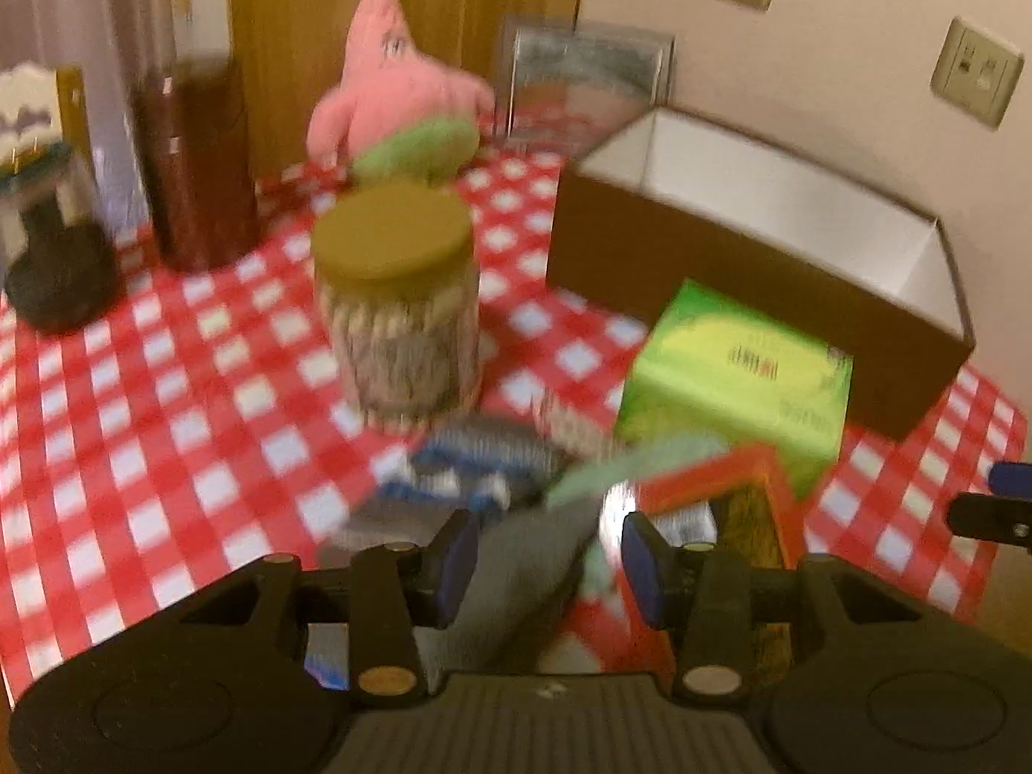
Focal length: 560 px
Q1. Tell me if the round jar located at (393, 251) is wider than 20 cm.
A1. no

Q2. Estimate how far the green tissue pack located at (719, 365) lies from the round jar located at (393, 251) in the physical scene. Report lengths in cm.
A2. 19.3 cm

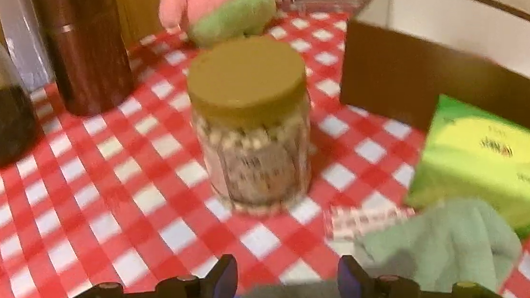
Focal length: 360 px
Q3. Tell me if the jar located at (247, 88) is wider than 20 cm.
A3. no

Q4. Estimate how far the brown box located at (422, 40) lies from the brown canister located at (75, 6) in the physical scene. Report lengths in cm.
A4. 39.3 cm

